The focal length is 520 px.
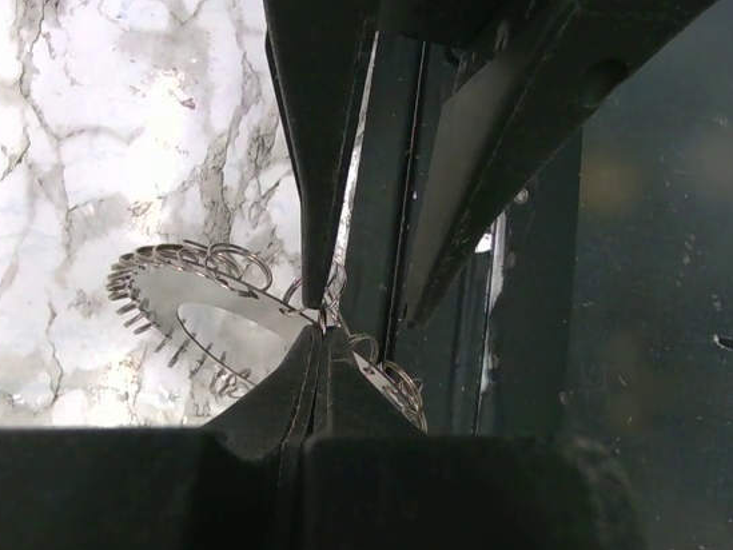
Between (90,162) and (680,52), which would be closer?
(90,162)

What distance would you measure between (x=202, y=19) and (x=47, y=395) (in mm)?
235

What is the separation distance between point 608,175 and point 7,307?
39.3 centimetres

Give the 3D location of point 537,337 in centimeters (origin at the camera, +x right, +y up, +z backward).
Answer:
(11.4, -4.1, -35.2)

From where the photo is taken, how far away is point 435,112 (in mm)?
353

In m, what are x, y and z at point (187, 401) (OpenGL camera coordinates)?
(-0.101, -0.071, -0.291)

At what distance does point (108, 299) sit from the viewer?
0.284 meters

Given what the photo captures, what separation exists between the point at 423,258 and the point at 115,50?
0.851ft

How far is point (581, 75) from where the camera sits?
0.091m

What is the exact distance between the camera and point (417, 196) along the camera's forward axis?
1.128ft

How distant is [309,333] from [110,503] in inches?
4.10

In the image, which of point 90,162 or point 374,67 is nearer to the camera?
point 90,162

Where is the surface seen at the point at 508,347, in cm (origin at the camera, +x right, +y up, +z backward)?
(9.2, -4.8, -34.6)

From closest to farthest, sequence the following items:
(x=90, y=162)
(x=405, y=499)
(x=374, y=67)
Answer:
(x=405, y=499)
(x=90, y=162)
(x=374, y=67)

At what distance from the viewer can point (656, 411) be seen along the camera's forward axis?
374 millimetres

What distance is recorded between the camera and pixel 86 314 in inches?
11.03

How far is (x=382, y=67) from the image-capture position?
1.131 feet

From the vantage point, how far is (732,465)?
0.388 m

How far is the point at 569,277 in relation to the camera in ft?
1.193

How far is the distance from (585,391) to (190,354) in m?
0.260

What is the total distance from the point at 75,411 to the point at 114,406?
0.020 m

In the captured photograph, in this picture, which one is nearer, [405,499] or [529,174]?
[405,499]

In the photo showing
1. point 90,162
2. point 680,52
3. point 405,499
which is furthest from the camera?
point 680,52
